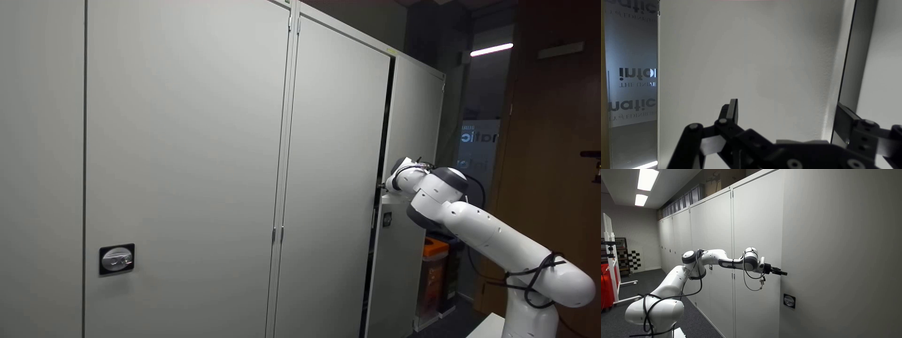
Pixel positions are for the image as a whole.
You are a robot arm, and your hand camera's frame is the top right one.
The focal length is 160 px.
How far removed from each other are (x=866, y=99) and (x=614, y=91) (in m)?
1.675

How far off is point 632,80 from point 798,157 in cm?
167.2

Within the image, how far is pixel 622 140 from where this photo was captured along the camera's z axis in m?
1.407

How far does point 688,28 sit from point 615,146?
5.044 ft

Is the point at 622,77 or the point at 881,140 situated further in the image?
the point at 622,77

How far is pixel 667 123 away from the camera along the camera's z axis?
0.571 m

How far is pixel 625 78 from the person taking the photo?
134.8 cm

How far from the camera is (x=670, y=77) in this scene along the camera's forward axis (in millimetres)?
520

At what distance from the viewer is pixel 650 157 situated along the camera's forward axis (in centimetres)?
161.9

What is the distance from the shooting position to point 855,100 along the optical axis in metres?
0.162

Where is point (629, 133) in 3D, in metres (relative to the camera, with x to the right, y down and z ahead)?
(-1.069, 0.440, 1.444)

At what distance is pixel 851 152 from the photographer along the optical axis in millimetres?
76

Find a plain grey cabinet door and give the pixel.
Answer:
(751, 58)

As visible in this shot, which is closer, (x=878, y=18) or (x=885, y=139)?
(x=885, y=139)

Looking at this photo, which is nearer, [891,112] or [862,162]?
[862,162]

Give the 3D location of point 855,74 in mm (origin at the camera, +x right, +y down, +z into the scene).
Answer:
(105, -10, 160)

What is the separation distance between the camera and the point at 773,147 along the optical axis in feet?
0.275

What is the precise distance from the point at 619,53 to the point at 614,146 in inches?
31.00
